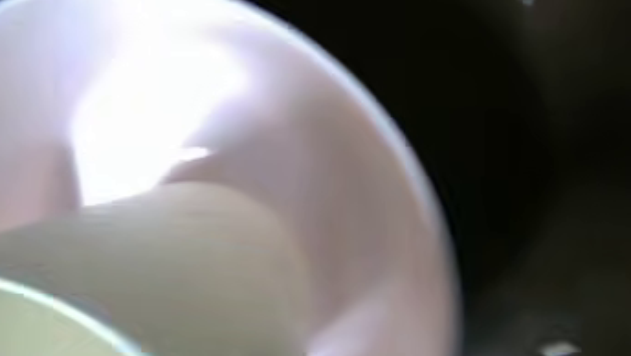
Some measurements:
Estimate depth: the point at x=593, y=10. 127 mm.
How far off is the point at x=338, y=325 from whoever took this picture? 142 mm.
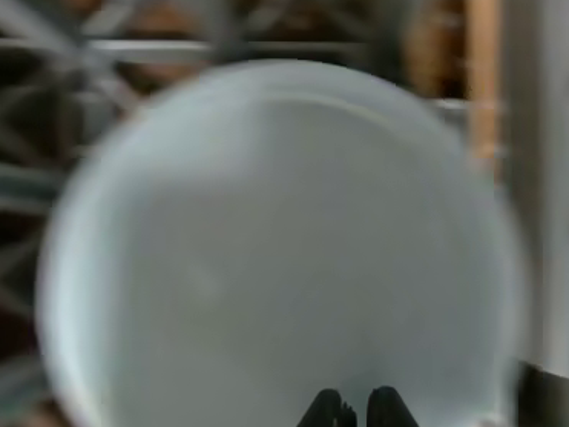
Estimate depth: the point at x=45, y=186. 182 mm.
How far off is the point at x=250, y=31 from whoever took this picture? 180 mm.
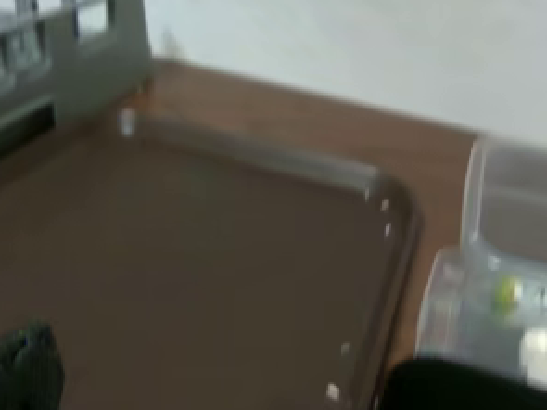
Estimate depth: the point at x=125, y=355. 330 mm.
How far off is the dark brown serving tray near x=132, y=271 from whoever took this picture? 384 mm.
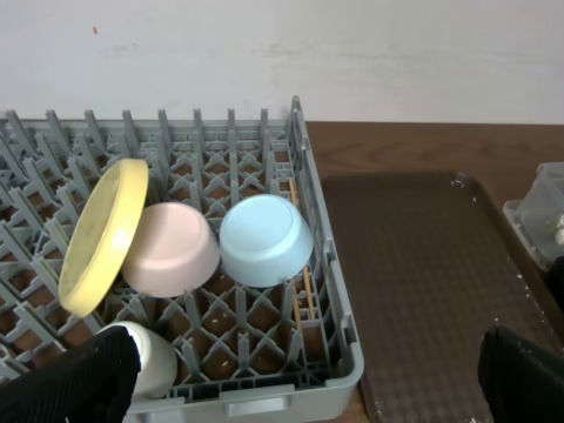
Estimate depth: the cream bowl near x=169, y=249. 430 mm.
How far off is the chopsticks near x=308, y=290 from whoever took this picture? 487 mm.
